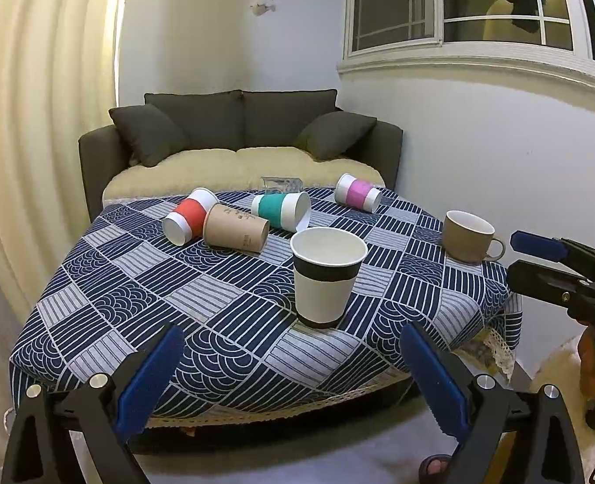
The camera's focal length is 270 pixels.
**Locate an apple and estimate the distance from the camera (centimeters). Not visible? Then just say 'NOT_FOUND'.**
NOT_FOUND

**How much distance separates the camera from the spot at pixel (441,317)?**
30.8 centimetres

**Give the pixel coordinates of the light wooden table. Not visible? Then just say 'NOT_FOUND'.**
NOT_FOUND

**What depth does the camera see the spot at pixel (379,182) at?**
110.4 centimetres

